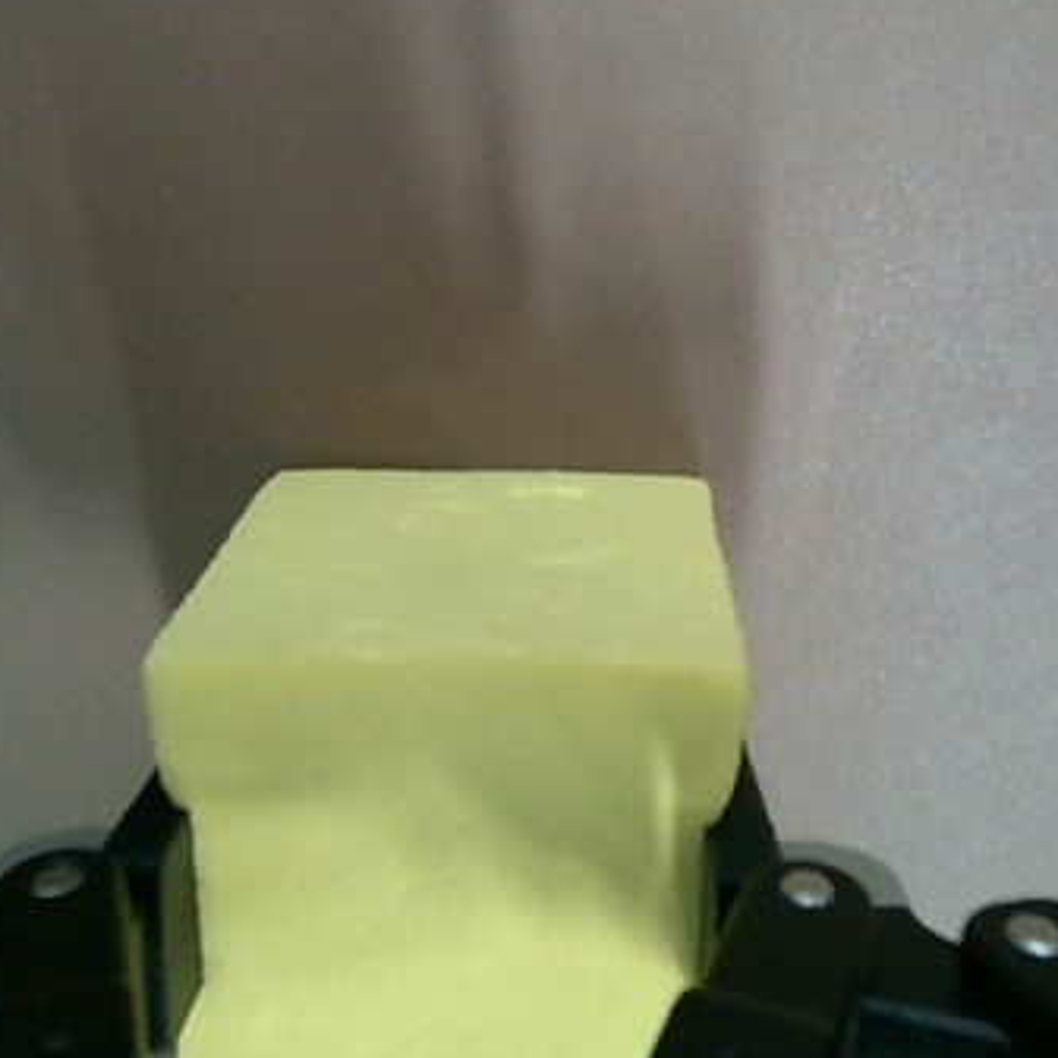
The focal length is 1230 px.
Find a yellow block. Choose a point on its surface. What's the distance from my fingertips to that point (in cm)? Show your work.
Where the fingertips would meet: at (465, 811), depth: about 16.4 cm
Yellow block: at (445, 697), depth: about 12.3 cm
Ahead = object depth - fingertip depth = 12.3 - 16.4 = -4.1 cm
Right of the fingertips: about 0.1 cm
Down from the fingertips: about -2.7 cm
Total distance = sqrt(ahead^2 + right^2 + down^2) = sqrt((-4.1)^2 + 0.1^2 + (-2.7)^2) = 4.9 cm
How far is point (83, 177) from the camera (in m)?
0.17
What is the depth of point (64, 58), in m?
0.16
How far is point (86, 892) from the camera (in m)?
0.11
